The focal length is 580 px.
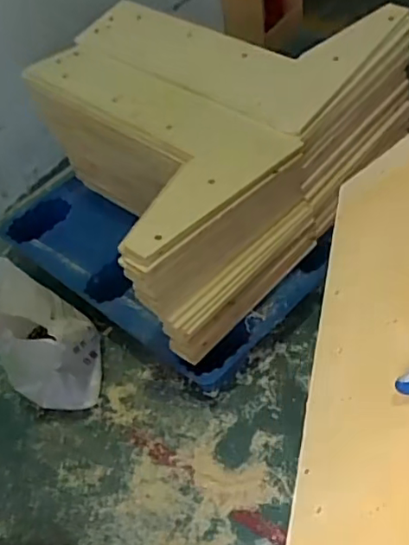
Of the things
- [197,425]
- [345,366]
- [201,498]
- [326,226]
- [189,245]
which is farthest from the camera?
[326,226]

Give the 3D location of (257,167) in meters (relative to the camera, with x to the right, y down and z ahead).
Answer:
(0.131, -0.250, 1.456)

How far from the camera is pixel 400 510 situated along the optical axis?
51.0 centimetres

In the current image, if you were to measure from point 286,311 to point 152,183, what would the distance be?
1.767 ft

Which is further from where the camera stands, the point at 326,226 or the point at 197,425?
the point at 326,226

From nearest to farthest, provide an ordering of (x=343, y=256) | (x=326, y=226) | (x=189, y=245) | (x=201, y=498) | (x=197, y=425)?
1. (x=343, y=256)
2. (x=189, y=245)
3. (x=201, y=498)
4. (x=197, y=425)
5. (x=326, y=226)

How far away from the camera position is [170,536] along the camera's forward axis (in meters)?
1.42

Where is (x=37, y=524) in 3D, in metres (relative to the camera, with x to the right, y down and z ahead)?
(-0.442, 0.670, 1.520)

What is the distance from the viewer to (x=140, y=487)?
1524 millimetres

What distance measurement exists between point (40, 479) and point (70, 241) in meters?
0.76

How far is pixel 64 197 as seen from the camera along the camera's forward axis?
2.13 metres

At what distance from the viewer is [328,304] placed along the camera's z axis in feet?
2.56

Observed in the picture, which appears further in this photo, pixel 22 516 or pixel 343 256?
pixel 22 516

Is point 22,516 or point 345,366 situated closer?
point 345,366

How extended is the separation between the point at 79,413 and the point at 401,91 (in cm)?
150.2

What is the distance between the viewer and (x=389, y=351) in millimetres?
637

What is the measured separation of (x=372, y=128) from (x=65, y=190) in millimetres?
1072

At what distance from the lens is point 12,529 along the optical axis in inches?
60.46

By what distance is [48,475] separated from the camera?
162.2 cm

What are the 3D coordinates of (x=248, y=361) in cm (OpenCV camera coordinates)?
(13.6, 27.4, 176.7)

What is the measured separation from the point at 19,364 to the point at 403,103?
1.54m

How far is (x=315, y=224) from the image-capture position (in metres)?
1.78

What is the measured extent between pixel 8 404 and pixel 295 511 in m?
1.34
